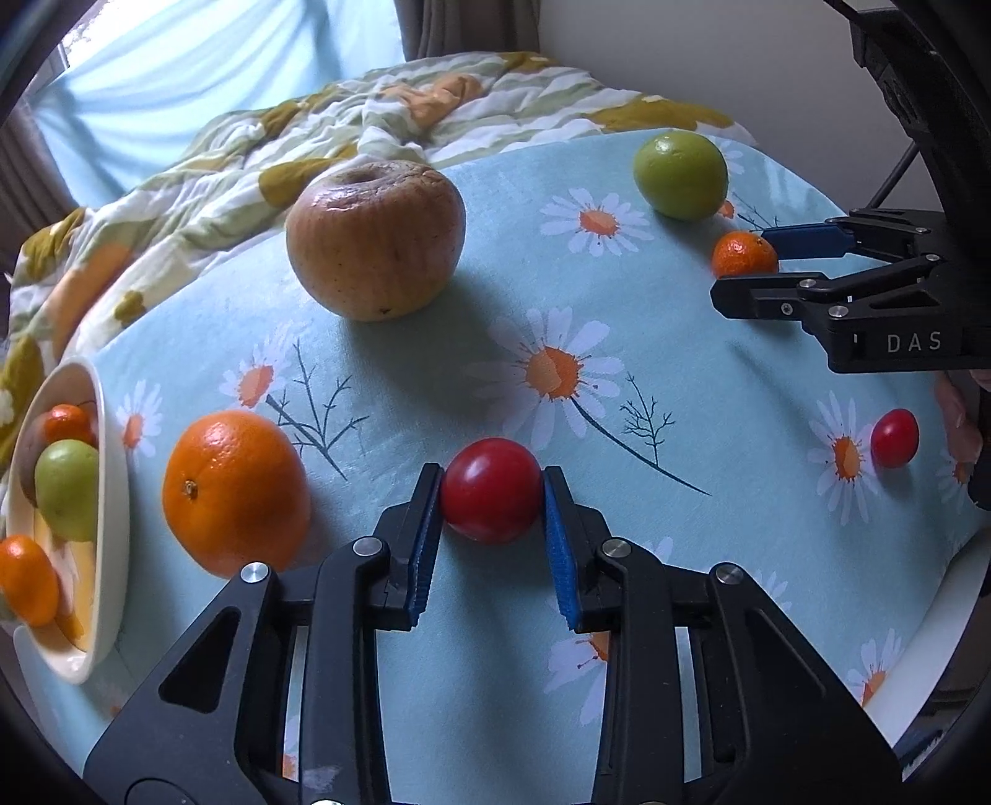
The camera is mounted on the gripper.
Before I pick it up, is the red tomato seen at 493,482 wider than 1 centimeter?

yes

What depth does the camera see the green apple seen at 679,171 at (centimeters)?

15.8 centimeters

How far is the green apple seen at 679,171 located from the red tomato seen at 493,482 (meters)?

0.174 meters

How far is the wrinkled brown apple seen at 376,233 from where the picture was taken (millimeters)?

115 millimeters

